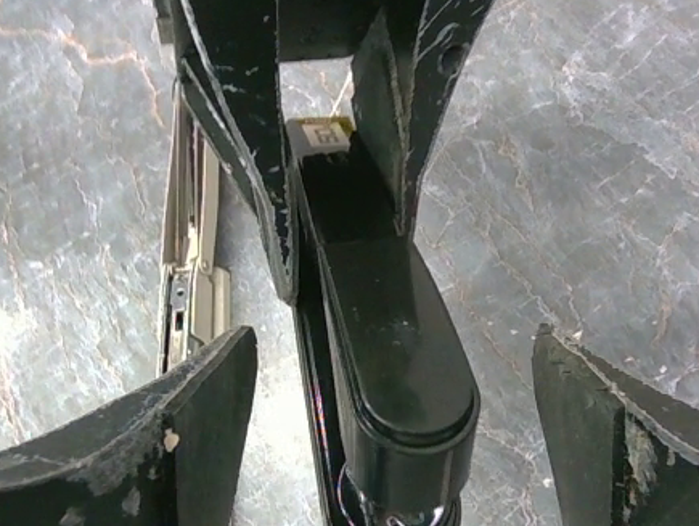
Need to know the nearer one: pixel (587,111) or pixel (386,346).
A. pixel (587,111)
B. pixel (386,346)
B. pixel (386,346)
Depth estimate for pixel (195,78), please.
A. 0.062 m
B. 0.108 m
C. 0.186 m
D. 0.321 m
C. 0.186 m
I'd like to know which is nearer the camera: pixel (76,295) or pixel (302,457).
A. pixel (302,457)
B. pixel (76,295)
A. pixel (302,457)
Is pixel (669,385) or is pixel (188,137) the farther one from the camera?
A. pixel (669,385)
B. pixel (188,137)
B. pixel (188,137)
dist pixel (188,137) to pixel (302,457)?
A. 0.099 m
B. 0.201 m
B. 0.201 m
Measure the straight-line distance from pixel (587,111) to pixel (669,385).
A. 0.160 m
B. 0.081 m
A. 0.160 m
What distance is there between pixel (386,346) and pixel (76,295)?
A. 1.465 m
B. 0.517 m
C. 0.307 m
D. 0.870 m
C. 0.307 m
